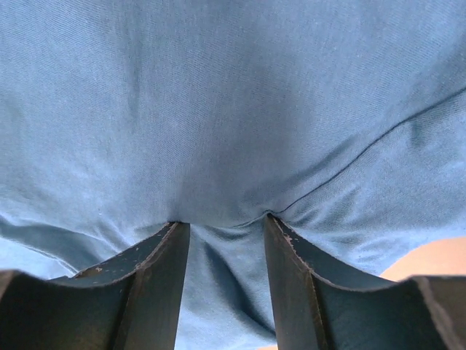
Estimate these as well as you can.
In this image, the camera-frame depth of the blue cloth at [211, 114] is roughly 0.118 m.
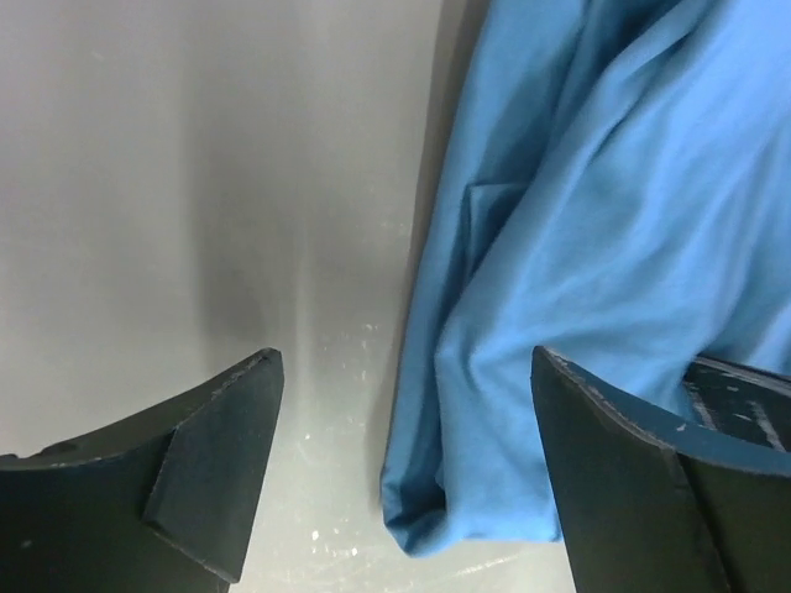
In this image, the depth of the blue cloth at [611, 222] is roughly 0.159 m.
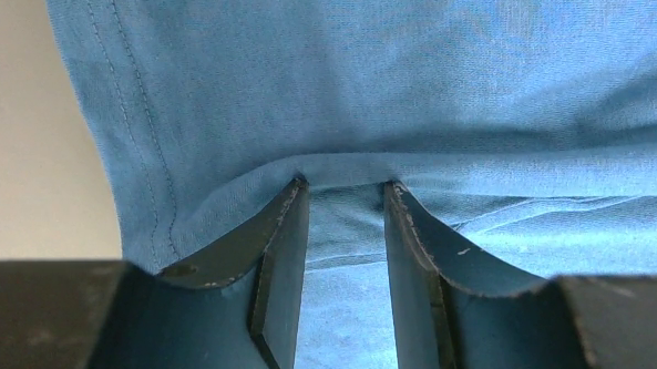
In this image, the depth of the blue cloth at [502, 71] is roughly 0.125 m.
